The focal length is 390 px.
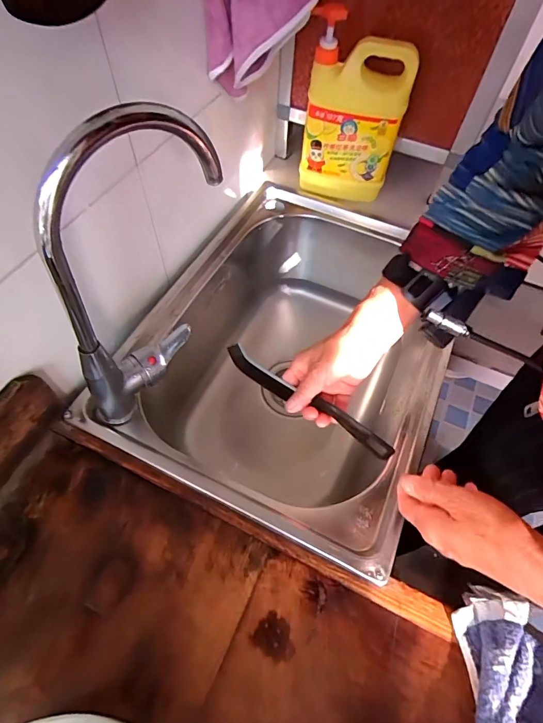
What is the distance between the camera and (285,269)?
2.539 ft

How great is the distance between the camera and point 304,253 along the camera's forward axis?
2.441 feet

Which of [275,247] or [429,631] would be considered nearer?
[429,631]

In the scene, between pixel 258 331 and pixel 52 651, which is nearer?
pixel 52 651

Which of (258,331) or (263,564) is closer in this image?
(263,564)

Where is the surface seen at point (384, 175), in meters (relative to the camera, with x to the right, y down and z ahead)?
(0.190, -0.313, 0.661)

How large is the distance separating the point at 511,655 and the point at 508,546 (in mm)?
147

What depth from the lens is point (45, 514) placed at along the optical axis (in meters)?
0.393

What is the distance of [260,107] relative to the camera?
67.7 centimetres

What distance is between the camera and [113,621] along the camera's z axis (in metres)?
0.350

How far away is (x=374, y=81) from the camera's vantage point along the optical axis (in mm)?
567

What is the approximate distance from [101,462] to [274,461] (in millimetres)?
291

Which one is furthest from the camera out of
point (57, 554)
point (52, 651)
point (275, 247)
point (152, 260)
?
point (275, 247)

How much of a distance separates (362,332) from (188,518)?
0.838 ft

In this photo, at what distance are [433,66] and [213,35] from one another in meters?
0.339

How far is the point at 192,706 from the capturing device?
321mm

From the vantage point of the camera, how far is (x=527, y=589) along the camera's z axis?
250 mm

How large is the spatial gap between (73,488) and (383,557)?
31.8cm

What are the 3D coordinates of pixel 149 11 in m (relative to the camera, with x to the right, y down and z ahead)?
(-0.122, -0.352, 0.395)

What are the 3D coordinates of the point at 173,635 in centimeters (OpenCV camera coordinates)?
(-8.6, 24.1, 34.6)

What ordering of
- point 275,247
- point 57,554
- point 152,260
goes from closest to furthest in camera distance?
point 57,554 → point 152,260 → point 275,247

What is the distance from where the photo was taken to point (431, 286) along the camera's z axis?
36.8 centimetres

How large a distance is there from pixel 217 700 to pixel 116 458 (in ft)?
0.768
